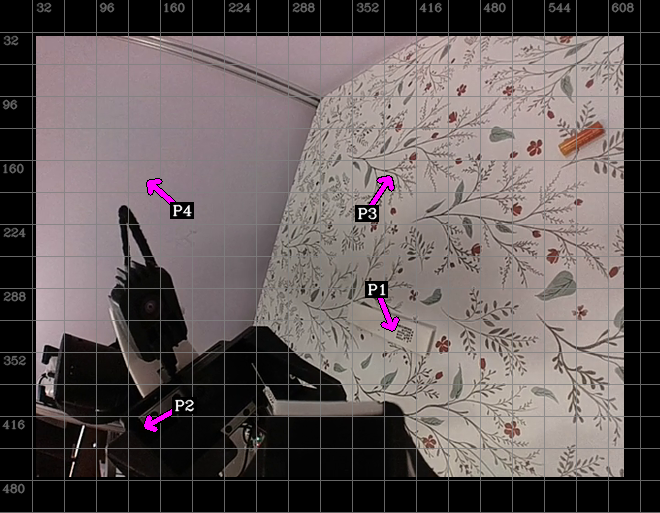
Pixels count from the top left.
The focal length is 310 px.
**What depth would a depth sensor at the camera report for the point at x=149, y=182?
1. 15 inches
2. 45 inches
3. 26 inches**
3. 26 inches

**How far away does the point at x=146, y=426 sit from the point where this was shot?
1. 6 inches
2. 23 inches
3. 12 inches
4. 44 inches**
1. 6 inches

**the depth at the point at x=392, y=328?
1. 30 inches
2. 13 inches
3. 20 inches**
2. 13 inches

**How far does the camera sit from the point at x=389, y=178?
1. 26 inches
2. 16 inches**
2. 16 inches

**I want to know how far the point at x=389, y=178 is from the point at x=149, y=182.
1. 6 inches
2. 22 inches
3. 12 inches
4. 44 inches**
2. 22 inches

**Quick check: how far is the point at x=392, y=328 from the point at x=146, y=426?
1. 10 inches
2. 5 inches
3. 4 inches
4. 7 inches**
1. 10 inches

